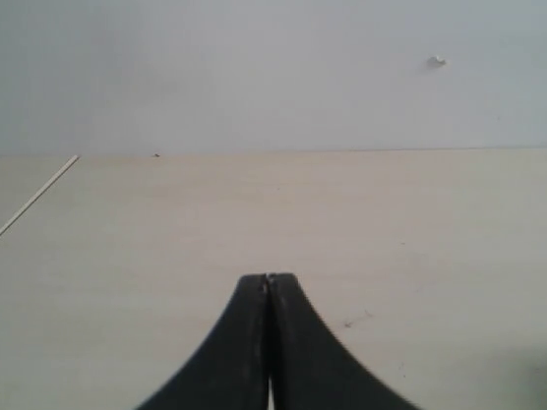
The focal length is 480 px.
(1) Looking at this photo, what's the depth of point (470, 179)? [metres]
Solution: 0.601 metres
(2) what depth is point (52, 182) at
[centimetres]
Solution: 64.3 centimetres
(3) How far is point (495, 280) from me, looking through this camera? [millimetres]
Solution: 438 millimetres
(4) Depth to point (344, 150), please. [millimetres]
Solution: 685 millimetres
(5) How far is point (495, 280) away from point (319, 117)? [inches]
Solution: 12.4 inches
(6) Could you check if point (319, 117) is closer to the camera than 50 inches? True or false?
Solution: True
